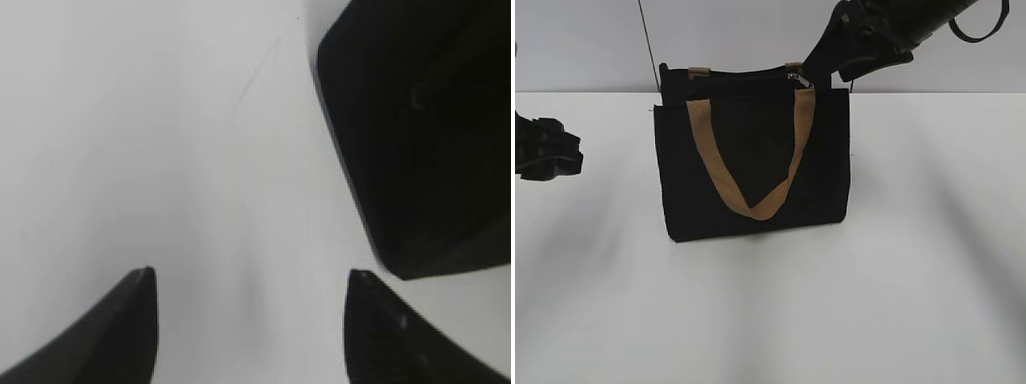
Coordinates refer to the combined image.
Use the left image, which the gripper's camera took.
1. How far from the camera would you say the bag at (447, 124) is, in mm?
The camera is 197 mm from the bag at (447, 124).
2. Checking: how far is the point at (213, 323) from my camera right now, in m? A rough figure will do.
Close to 0.26 m.
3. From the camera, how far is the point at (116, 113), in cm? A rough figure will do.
Depth: 29 cm.
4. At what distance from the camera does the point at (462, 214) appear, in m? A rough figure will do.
0.20 m, roughly.
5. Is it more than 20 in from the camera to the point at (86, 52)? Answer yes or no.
No
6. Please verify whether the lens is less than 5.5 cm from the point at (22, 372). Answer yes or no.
No
